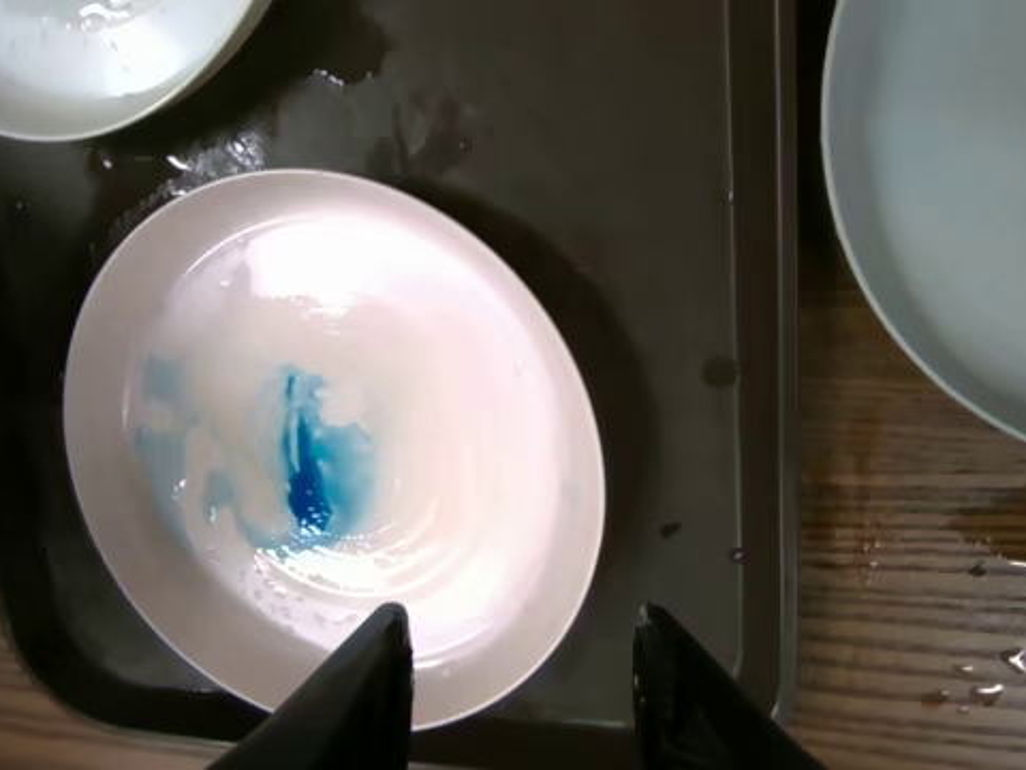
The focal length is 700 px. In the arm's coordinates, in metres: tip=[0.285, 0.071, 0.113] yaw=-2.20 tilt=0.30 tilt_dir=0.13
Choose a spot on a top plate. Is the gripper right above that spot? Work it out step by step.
Top plate: at (45, 71)
Where the gripper would land: (602, 424)
Error right in the image ≈ -0.183 m
Error up in the image ≈ 0.105 m
Image right, in the arm's axes = (cos(yaw), sin(yaw)) = (cos(-2.20), sin(-2.20)) = (-0.589, -0.808)
Image up, in the arm's axes = (-sin(yaw), cos(yaw)) = (0.808, -0.589)
Move = error right × image right + error up × image up = -0.183 × (-0.589, -0.808) + 0.105 × (0.808, -0.589) = (0.193, 0.086) m
New position = tip + move = (0.285, 0.071) + (0.193, 0.086) = (0.478, 0.157) m
Length of the move = √(0.193² + 0.086²) = 0.211 m
Lined up (within 0.02 m)? 0.211 ≥ 0.02, so no
